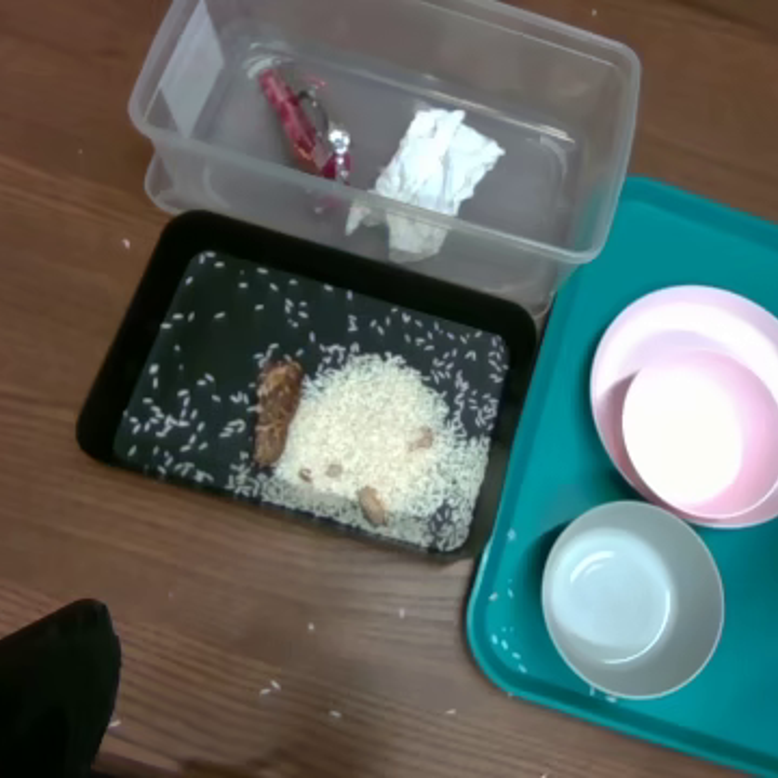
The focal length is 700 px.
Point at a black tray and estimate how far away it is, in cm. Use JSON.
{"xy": [288, 294], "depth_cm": 51.5}
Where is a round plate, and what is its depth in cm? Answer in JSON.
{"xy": [681, 320], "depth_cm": 54.9}
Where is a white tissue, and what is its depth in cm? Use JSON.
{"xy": [441, 163], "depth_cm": 54.7}
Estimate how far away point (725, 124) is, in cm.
63.0
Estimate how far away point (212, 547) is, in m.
0.46
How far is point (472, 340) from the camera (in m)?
0.53
